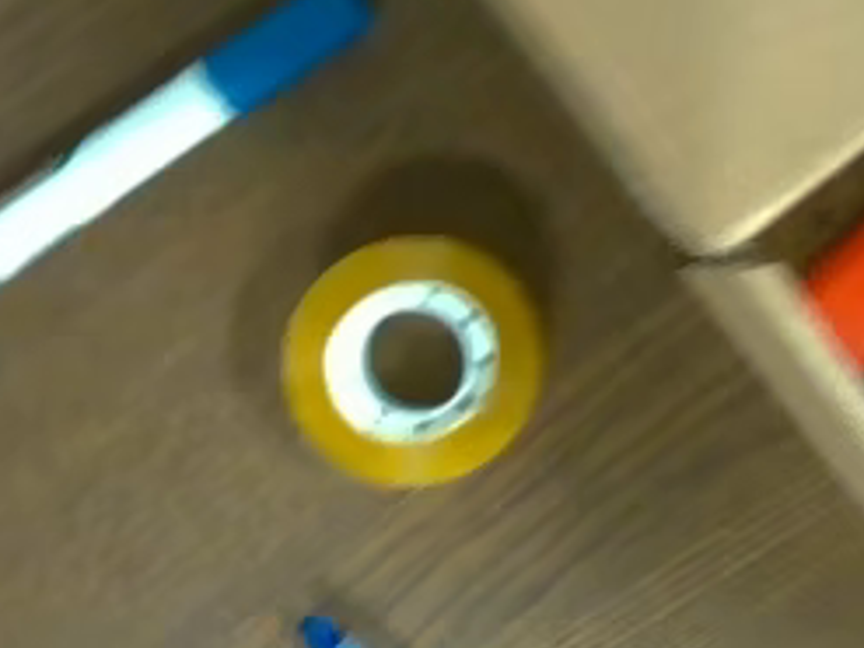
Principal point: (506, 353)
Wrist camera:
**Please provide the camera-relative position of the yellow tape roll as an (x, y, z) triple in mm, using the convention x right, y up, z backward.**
(-21, 4, -264)

